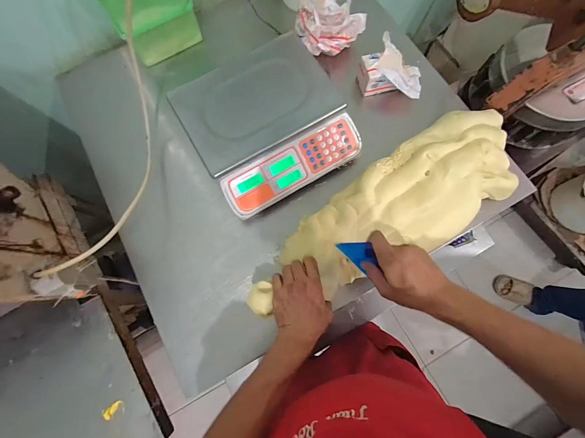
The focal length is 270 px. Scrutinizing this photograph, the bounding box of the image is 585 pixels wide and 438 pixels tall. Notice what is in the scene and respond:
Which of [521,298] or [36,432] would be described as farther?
[521,298]

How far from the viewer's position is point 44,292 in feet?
1.61

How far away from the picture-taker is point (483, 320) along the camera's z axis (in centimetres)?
34.5

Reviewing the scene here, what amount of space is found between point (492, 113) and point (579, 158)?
923 mm

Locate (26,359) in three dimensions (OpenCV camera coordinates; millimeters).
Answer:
(-637, 336, 645)

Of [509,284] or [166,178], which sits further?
[509,284]

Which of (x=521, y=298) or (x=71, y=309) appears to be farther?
(x=521, y=298)

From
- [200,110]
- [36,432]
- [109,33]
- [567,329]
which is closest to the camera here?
[200,110]

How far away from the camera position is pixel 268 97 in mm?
574

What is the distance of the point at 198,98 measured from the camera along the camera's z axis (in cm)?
55.7

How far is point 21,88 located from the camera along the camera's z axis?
77.2 cm

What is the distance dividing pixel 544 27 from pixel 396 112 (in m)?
0.37

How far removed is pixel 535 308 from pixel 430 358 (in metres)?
0.61

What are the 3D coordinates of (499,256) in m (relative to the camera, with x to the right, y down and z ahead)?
(1.111, 0.204, 1.449)

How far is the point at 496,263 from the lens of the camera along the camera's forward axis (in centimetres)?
143.8

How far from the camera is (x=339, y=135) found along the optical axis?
0.60 m

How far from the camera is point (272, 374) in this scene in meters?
0.40

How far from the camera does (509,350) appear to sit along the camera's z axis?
1.063 ft

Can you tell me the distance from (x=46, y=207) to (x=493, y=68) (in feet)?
3.92

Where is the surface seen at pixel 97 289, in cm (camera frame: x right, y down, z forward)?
(-47.3, 17.1, 65.4)

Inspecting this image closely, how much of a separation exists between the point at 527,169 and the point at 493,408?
3.186 feet

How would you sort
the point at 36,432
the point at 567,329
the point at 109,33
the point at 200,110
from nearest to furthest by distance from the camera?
the point at 200,110 → the point at 36,432 → the point at 109,33 → the point at 567,329

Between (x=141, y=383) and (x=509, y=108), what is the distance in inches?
41.32
